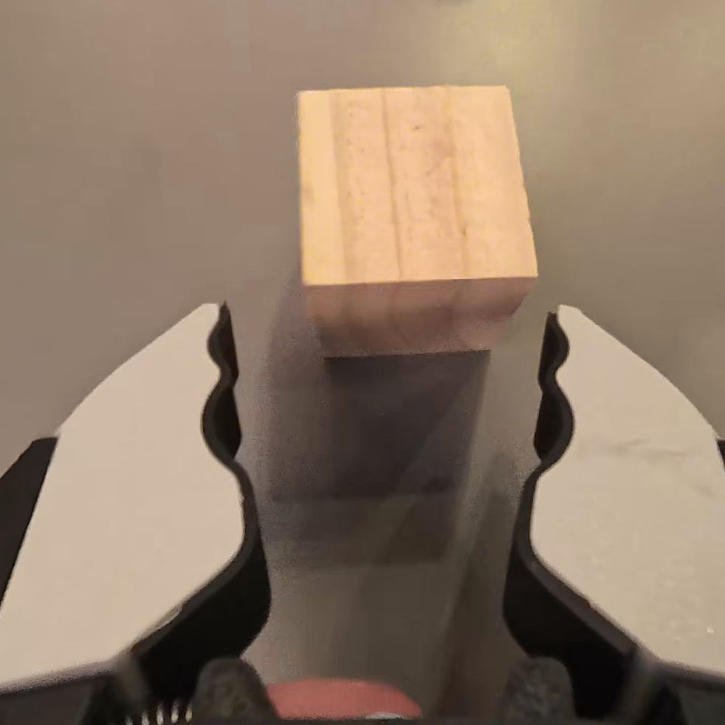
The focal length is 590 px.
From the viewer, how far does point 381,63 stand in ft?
0.675

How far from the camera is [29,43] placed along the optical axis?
0.209 m

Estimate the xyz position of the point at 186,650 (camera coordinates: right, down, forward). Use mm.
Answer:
(-19, 32, 67)

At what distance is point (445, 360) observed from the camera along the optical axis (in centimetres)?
17.3

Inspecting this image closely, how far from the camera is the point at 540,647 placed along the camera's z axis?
73 mm

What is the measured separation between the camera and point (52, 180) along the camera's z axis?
193mm

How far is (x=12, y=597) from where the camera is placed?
69mm

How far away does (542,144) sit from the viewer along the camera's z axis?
0.195m

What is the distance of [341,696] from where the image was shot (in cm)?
13.6

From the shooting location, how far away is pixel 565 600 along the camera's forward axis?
0.216 feet

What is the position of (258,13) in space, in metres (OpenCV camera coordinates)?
(-0.036, -0.125, 0.213)
